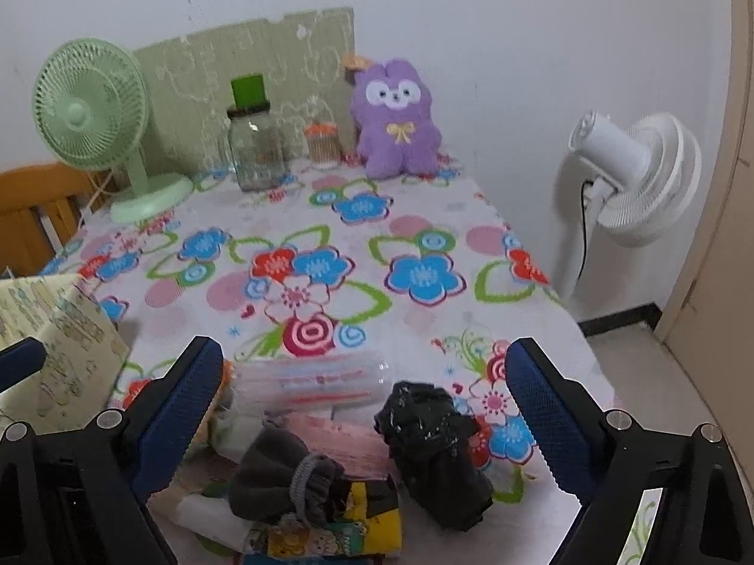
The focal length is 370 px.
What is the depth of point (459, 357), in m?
0.280
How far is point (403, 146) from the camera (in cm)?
56.3
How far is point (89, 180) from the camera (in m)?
0.642
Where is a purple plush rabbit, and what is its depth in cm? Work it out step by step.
Location: (391, 98)
Edges: (358, 124), (430, 114)
Size in pixels = √((430 - 358)² + (124 - 114)²) = 73 px
Real size ≈ 12.0 cm
Distance from the camera = focal length × real size / size in pixels = 370 × 12.0 / 73 = 60.8 cm
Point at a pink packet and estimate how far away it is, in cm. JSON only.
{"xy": [357, 447], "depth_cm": 20.7}
